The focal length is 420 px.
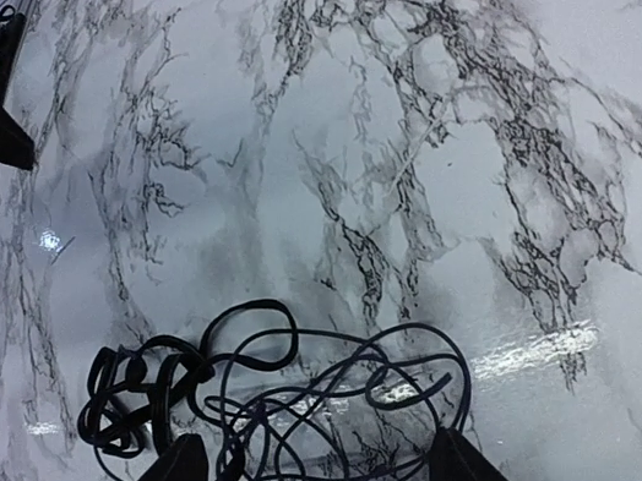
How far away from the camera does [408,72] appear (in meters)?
0.201

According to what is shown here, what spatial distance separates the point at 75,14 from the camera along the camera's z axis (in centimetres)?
33.5

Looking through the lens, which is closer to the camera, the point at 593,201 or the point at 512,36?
the point at 593,201

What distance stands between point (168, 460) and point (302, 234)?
13.0 cm

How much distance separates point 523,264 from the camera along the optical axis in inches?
6.39

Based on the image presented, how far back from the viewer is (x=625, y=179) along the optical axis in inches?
6.15

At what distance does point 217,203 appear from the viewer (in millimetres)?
213

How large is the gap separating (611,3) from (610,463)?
23.9 centimetres

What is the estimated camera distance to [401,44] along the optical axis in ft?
0.681

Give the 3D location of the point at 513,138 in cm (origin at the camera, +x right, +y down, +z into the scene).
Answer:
(8.9, -4.7, 17.7)

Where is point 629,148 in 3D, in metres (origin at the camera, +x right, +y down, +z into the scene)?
(0.144, -0.043, 0.159)

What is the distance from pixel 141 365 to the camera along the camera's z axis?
0.186 metres

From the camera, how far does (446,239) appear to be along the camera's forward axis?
17.5 centimetres

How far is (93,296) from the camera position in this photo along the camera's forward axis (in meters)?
0.223

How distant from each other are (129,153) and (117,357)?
0.128 meters

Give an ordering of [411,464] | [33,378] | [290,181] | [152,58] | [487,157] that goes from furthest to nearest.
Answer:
[152,58] → [33,378] → [290,181] → [487,157] → [411,464]

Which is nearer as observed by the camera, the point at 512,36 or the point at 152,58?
the point at 512,36

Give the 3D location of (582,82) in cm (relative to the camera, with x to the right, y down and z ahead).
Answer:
(13.0, -7.8, 17.3)

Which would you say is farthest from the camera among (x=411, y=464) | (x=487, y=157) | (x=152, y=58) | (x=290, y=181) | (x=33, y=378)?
(x=152, y=58)

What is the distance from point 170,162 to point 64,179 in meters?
0.100

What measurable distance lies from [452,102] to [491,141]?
0.092ft

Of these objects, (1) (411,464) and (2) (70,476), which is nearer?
(1) (411,464)

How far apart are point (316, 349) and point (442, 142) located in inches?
4.30
